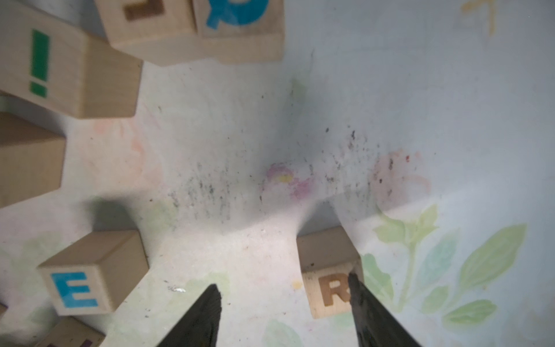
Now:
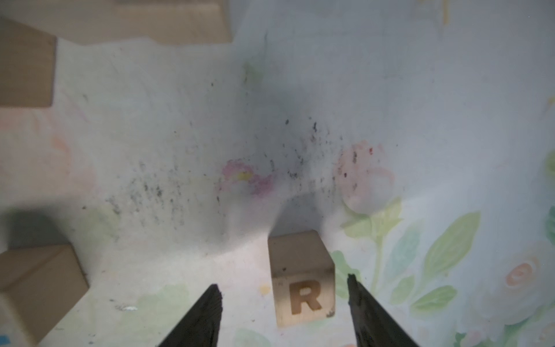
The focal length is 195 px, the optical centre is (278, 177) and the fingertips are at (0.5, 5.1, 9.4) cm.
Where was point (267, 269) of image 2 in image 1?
[298, 265]
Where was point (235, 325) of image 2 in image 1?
[268, 316]
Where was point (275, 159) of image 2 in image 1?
[314, 163]
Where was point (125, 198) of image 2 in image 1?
[183, 194]
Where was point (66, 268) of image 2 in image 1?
[134, 250]
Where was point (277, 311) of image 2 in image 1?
[310, 303]
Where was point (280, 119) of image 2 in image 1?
[321, 127]
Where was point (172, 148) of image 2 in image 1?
[225, 152]
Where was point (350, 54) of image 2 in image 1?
[391, 67]
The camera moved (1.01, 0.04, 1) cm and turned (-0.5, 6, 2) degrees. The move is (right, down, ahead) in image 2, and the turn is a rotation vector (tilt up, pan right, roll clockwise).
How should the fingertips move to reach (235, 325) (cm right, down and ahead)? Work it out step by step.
In image 1: (268, 316)
Lens distortion: small
Without the rotation = (268, 316) rotated by (0.5, -6, -2) degrees = (252, 315)
Parallax in x = 252 - 235 = 17 px
Pixels from centre = 252 - 278 = -26 px
Depth = (focal length · move right - pixels from centre · move ahead) / parallax = (195 · 1.01 - (-26) · 1) / 17 = (196.95 - (-26)) / 17 = 222.95 / 17 = 13.1 cm
Right of the camera ≈ -2.9 cm
Down from the camera ≈ 9.3 cm
Offset = (right, down, depth) - fingertips = (-2.9, 9.3, 13.1) - (0.5, 5.1, 9.4) = (-3.4, 4.2, 3.7) cm
Is that point where the fingertips would close? no
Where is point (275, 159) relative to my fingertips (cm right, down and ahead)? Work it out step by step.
In image 1: (314, 163)
Lens distortion: small
Without the rotation = (314, 163) rotated by (0.5, -6, -2) degrees = (293, 161)
Parallax in x = 293 - 275 = 18 px
Pixels from centre = 293 - 278 = 15 px
Depth = (focal length · move right - pixels from centre · move ahead) / parallax = (195 · 1.01 - 15 · 1) / 18 = (196.95 - 15) / 18 = 181.95 / 18 = 10.1 cm
Right of the camera = (x - centre x) · depth / focal length = (275 - 278) · 10.1 / 195 = -0.2 cm
Down from the camera = (y - centre y) · depth / focal length = (159 - 177) · 10.1 / 195 = -0.9 cm
Offset = (right, down, depth) - fingertips = (-0.2, -0.9, 10.1) - (0.5, 5.1, 9.4) = (-0.7, -6.0, 0.7) cm
Is that point where the fingertips would close? no
